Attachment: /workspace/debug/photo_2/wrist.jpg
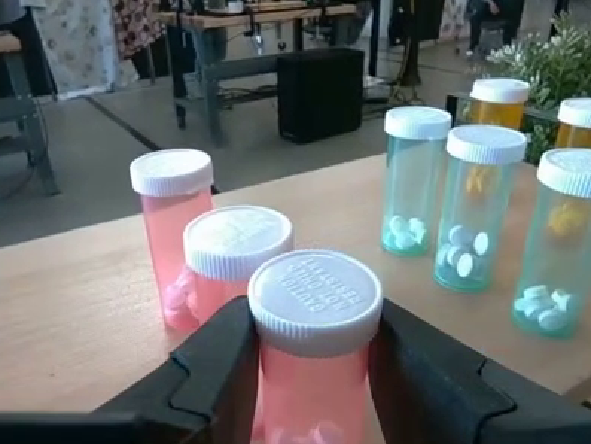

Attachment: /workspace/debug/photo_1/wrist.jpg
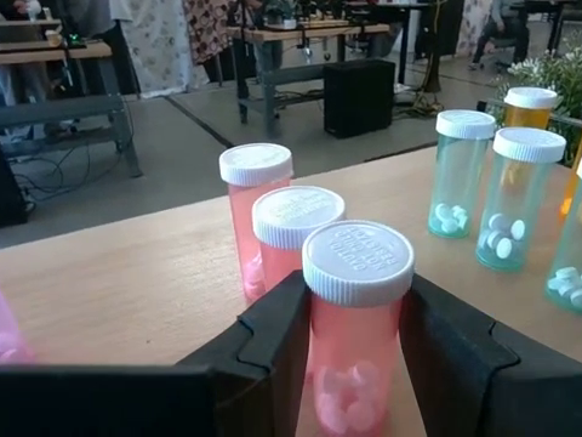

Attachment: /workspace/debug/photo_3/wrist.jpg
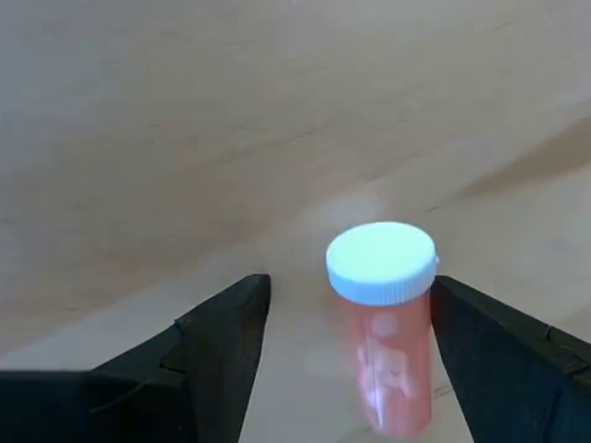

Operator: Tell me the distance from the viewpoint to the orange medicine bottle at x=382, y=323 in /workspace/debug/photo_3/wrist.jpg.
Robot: roughly 4.3 inches
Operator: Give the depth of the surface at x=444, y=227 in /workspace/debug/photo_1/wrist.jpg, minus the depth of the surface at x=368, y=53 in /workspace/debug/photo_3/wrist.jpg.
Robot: 4.2 inches
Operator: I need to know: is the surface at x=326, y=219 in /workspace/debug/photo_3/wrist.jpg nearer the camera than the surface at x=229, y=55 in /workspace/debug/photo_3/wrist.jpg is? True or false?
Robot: false
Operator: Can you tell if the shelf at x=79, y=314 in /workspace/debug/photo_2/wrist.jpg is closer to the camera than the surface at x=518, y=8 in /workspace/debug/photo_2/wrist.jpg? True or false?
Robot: true
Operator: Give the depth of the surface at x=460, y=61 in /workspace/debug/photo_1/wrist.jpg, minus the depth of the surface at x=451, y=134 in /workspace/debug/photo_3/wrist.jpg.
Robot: 207.4 inches
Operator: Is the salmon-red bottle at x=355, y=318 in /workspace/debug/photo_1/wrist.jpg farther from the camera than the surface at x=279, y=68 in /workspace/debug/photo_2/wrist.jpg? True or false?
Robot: false
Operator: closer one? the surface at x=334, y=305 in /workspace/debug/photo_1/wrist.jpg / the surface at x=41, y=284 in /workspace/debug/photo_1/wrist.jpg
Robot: the surface at x=334, y=305 in /workspace/debug/photo_1/wrist.jpg
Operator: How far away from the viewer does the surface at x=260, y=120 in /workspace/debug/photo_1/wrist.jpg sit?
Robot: roughly 149.9 inches
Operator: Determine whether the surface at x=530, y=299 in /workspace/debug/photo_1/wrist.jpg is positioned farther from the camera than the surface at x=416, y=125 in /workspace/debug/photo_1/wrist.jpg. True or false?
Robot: false
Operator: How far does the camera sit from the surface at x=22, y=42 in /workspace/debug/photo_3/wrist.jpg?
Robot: roughly 3.3 inches
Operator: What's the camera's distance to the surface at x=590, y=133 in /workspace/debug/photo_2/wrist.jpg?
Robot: roughly 8.1 inches
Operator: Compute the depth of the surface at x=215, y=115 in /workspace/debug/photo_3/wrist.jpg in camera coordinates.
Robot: roughly 3.8 inches
